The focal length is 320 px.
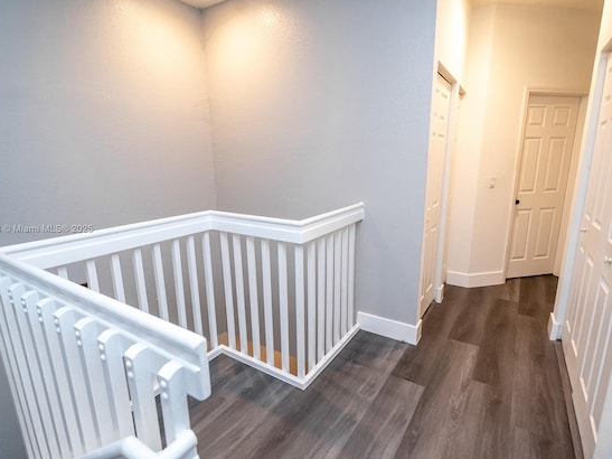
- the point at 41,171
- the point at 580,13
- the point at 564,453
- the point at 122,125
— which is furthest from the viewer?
the point at 580,13

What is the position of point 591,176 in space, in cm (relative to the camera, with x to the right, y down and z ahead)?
(189, -35, 212)

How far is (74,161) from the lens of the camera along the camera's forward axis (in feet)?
7.17

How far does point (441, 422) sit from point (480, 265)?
7.13 feet

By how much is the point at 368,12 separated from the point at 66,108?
2110mm

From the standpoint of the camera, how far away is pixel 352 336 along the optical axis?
2539mm

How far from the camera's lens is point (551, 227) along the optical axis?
3599 millimetres

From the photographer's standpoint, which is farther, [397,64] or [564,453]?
[397,64]

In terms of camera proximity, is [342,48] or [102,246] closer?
[102,246]

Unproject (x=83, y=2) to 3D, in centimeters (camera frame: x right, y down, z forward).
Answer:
(-147, -150, 213)

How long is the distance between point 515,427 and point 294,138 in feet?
7.75

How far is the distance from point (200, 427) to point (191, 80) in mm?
2744

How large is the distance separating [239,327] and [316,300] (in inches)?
22.4

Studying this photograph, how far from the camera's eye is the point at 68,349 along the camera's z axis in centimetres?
103

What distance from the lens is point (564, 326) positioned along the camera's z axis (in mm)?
2360

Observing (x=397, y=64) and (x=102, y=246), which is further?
(x=397, y=64)

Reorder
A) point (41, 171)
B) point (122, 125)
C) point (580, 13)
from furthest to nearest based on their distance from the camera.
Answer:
point (580, 13) → point (122, 125) → point (41, 171)

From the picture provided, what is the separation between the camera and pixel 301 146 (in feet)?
8.66

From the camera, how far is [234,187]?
315 centimetres

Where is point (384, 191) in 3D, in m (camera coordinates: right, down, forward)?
(0.58, -0.27, 2.35)

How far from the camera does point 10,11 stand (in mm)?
1831

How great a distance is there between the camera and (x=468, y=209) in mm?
3361

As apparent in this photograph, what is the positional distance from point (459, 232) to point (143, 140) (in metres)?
3.16
